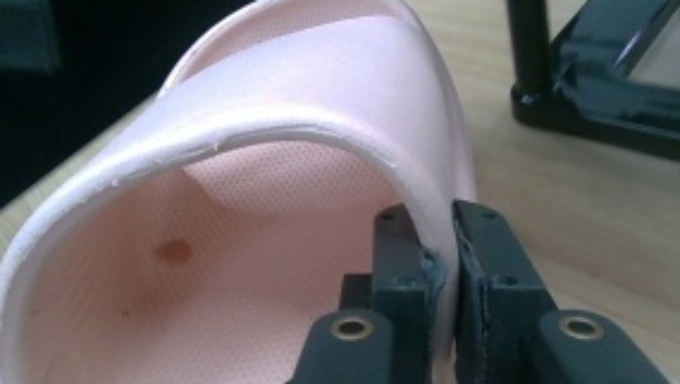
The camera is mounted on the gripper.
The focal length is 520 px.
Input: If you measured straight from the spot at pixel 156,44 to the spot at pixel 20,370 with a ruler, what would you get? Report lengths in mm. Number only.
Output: 436
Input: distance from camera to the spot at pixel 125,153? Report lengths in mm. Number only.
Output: 78
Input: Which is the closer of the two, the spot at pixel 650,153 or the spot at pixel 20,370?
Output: spot at pixel 20,370
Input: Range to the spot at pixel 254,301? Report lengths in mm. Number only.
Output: 158
